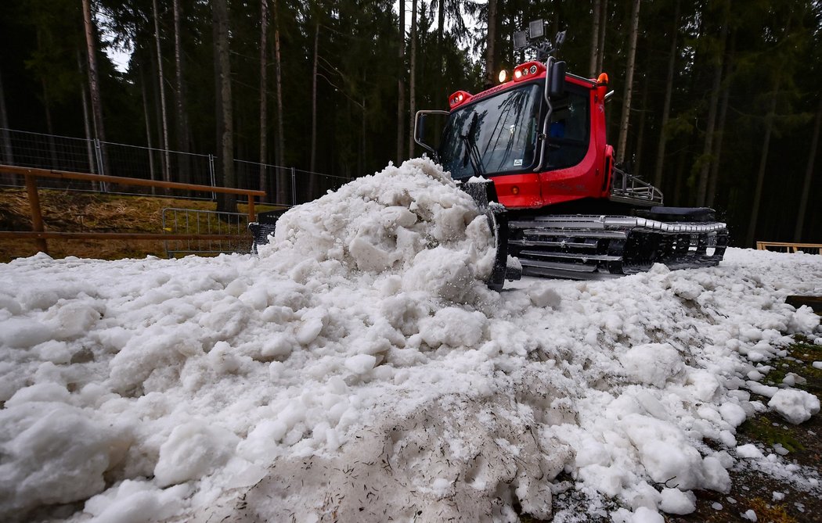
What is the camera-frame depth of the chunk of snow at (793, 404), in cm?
183.0
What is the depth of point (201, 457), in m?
1.225
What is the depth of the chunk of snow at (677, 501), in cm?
126.8
